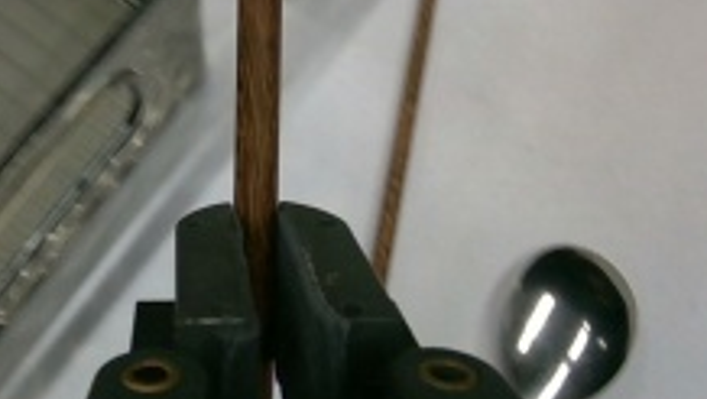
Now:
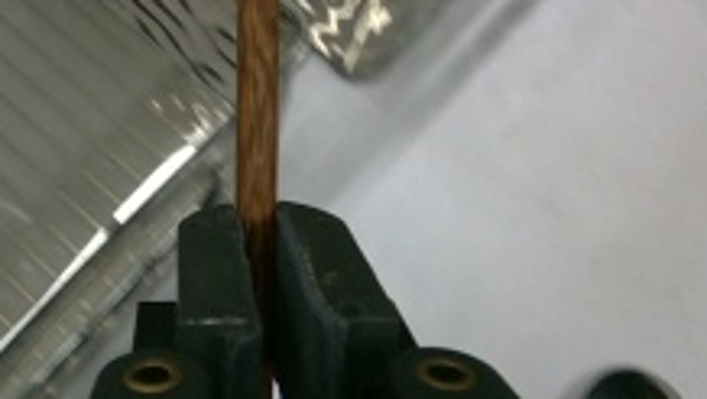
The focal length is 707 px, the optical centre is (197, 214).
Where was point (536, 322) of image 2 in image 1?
[474, 211]
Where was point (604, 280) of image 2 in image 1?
[538, 164]
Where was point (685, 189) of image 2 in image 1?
[614, 69]
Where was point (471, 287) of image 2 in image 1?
[408, 183]
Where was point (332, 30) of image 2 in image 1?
out of view
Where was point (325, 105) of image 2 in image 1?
hidden
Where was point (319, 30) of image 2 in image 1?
out of view
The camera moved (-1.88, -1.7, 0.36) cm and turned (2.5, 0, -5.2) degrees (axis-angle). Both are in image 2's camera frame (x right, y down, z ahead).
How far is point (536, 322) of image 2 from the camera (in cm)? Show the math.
Match in image 1: (474, 211)
Lens distortion: small
Without the rotation = (474, 211) rotated by (-2.5, 0, 5.2) degrees = (472, 267)
Parallax in x = 472 - 536 = -64 px
Pixels from centre = 472 - 197 = 275 px
Depth = (focal length * move right - pixels from centre * move ahead) / parallax = (707 * (-1.88) - 275 * 0.36) / (-64) = (-1329.16 - 99) / (-64) = -1428.16 / (-64) = 22.3 cm
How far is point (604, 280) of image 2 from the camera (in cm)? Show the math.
Match in image 1: (538, 164)
Lens distortion: small
Without the rotation = (538, 164) rotated by (-2.5, 0, 5.2) degrees = (539, 226)
Parallax in x = 539 - 604 = -65 px
Pixels from centre = 539 - 197 = 342 px
Depth = (focal length * move right - pixels from centre * move ahead) / parallax = (707 * (-1.88) - 342 * 0.36) / (-65) = (-1329.16 - 123.12) / (-65) = -1452.28 / (-65) = 22.3 cm
